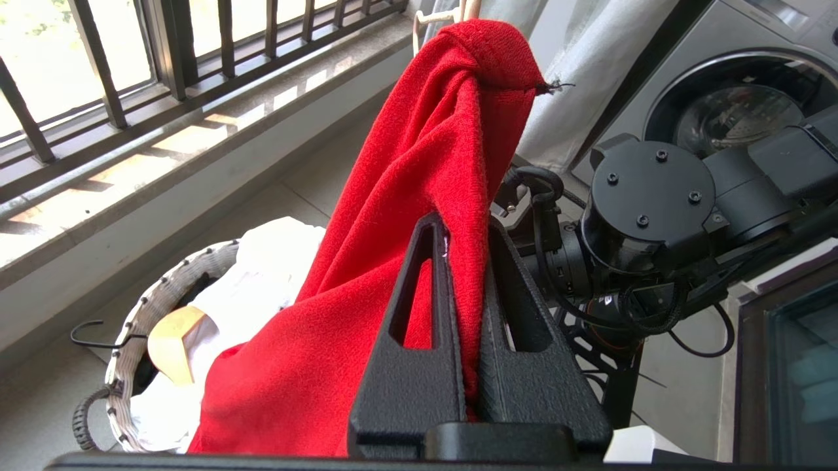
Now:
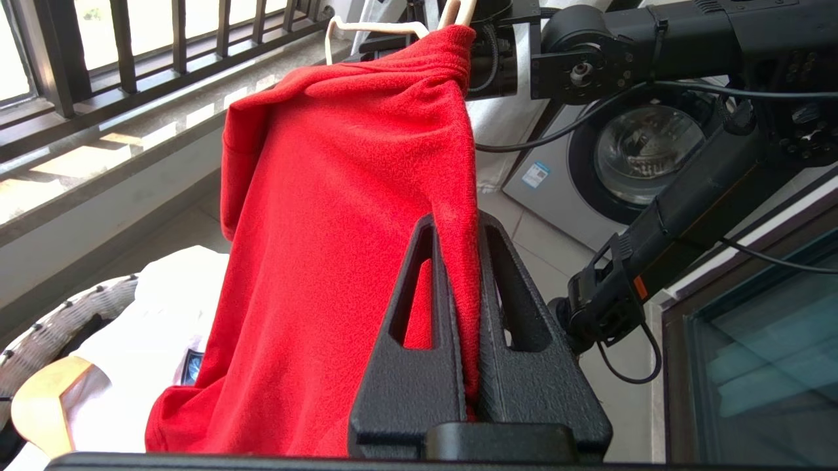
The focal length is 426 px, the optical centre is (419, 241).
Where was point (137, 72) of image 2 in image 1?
[236, 57]
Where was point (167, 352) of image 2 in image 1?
[263, 307]
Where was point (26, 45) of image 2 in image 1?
[150, 38]
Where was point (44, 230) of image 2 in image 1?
[161, 199]
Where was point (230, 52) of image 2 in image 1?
[314, 36]
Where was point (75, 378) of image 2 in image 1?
[193, 324]
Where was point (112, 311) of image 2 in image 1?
[217, 271]
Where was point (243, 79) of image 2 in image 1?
[324, 62]
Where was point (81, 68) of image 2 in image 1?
[191, 55]
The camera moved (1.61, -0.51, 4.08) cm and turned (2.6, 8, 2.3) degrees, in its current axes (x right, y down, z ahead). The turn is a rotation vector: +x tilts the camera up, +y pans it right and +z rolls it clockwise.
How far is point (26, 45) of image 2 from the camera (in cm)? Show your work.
In image 1: (150, 38)
Lens distortion: small
Without the rotation = (150, 38) rotated by (-2.6, -8, -2.3) degrees = (57, 54)
Shift in x = 57 - 26 = 31 px
Pixels from centre = 57 - 419 = -362 px
Depth = (focal length * move right - pixels from centre * move ahead) / shift = (426 * 1.61 - (-362) * 4.08) / 31 = (685.86 - (-1476.96)) / 31 = 2162.82 / 31 = 69.8 cm
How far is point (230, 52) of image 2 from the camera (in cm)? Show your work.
In image 1: (314, 36)
Lens distortion: small
Without the rotation = (314, 36) rotated by (-2.6, -8, -2.3) degrees = (243, 56)
Shift in x = 243 - 230 = 13 px
Pixels from centre = 243 - 419 = -176 px
Depth = (focal length * move right - pixels from centre * move ahead) / shift = (426 * 1.61 - (-176) * 4.08) / 13 = (685.86 - (-718.08)) / 13 = 1403.94 / 13 = 108.0 cm
